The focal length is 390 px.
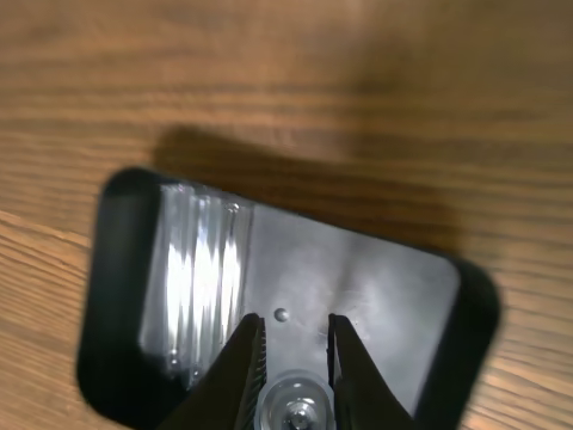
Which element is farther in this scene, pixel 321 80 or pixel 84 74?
pixel 84 74

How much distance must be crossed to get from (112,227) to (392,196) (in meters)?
0.140

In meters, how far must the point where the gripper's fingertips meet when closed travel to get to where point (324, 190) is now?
0.115

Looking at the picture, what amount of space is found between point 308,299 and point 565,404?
0.136 meters

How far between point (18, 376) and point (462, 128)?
326 mm

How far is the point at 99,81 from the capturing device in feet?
0.762

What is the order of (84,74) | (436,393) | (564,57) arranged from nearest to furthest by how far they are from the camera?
(564,57)
(436,393)
(84,74)

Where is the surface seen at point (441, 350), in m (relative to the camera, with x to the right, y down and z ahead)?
(0.078, 0.069, 0.194)

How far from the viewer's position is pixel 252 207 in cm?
20.9

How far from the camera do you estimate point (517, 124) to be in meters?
0.176

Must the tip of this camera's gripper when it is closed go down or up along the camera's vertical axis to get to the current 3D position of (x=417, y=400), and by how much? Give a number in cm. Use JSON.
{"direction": "down", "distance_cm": 6.7}

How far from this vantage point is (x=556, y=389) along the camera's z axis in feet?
0.603

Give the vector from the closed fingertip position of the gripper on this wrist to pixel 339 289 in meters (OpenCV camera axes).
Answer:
(0.025, 0.009, 0.107)

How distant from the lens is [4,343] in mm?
275

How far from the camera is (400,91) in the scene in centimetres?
18.8

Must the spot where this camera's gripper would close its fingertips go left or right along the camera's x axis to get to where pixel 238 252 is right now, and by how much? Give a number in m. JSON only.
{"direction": "left", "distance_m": 0.030}

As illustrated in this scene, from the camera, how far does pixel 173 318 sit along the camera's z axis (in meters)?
0.231

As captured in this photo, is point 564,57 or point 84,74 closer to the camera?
point 564,57

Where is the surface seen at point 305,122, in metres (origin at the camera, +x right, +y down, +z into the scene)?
(0.010, -0.048, 0.202)

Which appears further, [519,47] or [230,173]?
[230,173]

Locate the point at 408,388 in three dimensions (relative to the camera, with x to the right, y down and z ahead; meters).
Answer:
(0.064, 0.091, 0.200)

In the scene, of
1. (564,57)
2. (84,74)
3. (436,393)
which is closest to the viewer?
(564,57)

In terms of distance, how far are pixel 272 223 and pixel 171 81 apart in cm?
9.8

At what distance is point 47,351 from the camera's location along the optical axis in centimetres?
26.6

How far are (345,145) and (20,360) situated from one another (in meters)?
0.265

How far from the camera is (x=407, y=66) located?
186 millimetres

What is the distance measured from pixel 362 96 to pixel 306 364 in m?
0.145
